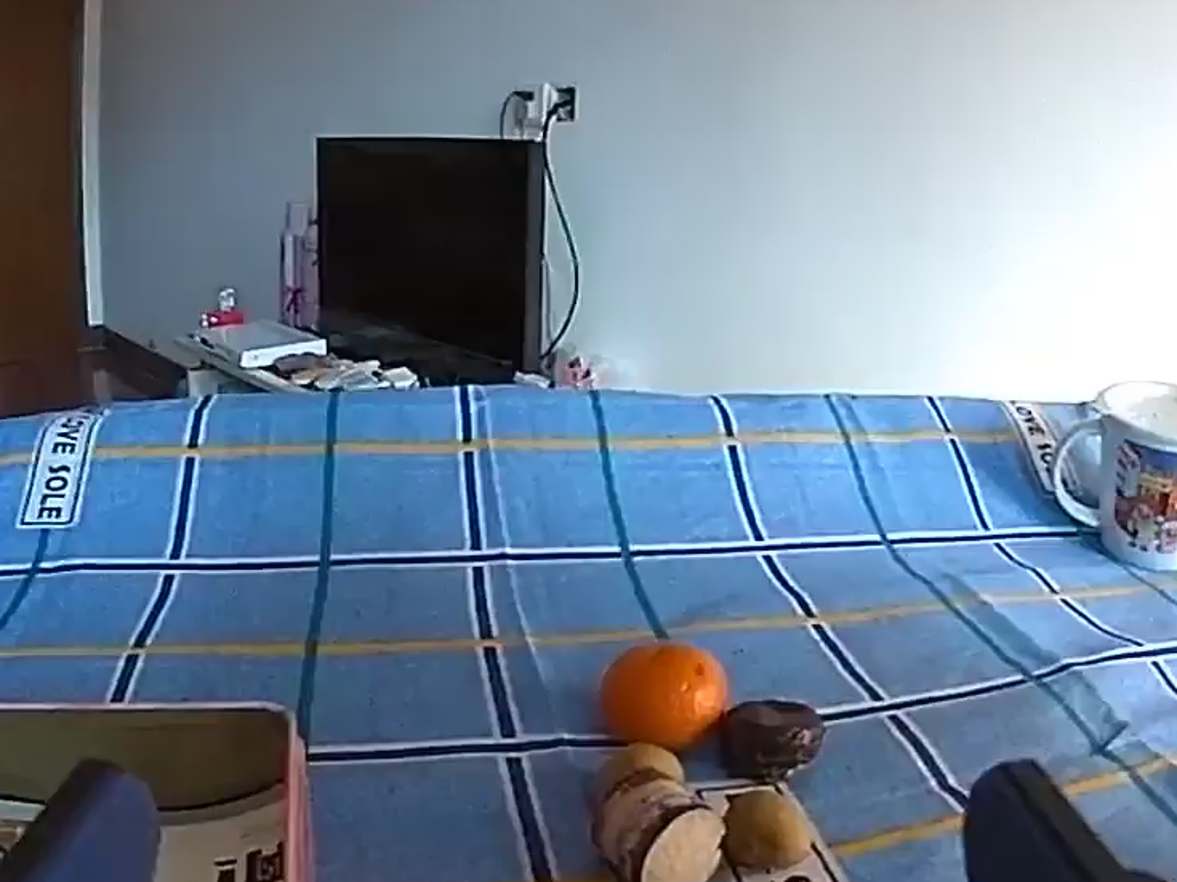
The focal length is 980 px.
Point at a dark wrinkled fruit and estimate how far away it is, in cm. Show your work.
Position in the image: (764, 741)
Opposite edges: (721, 741), (822, 741)
Apparent size = 822 - 721 = 101 px
Actual size ≈ 3.6 cm
Distance = focal length × actual size / apparent size = 980 × 3.6 / 101 = 34.9 cm
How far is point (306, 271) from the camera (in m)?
2.451
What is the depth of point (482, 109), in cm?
199.7
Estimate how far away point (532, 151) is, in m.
1.676
